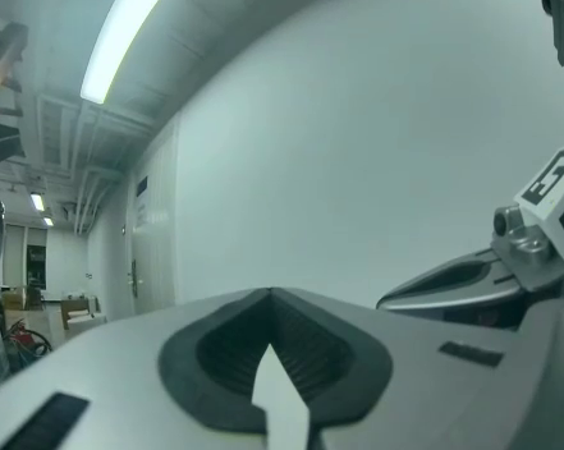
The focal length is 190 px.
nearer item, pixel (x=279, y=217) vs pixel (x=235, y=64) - Pixel (x=279, y=217).
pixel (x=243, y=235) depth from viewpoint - 0.638 m.
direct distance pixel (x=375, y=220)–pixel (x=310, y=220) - 0.167 m.
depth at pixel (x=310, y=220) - 0.522 m.
